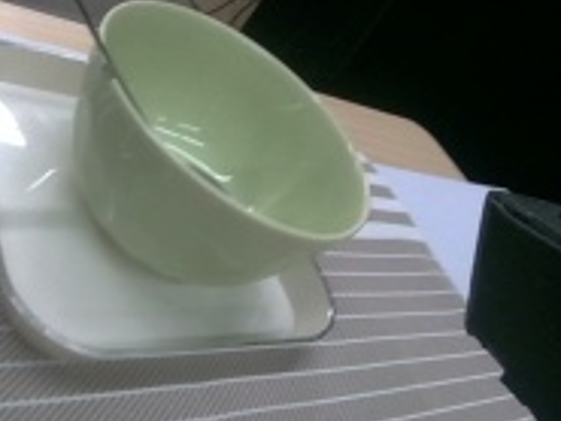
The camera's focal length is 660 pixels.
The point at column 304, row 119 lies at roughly twelve inches from the camera.
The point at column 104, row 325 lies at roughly nine inches from the camera.
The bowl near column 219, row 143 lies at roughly twelve inches from the camera.
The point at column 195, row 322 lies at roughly ten inches from the camera.
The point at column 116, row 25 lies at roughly nine inches from the camera.
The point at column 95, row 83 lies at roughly eight inches from the camera.
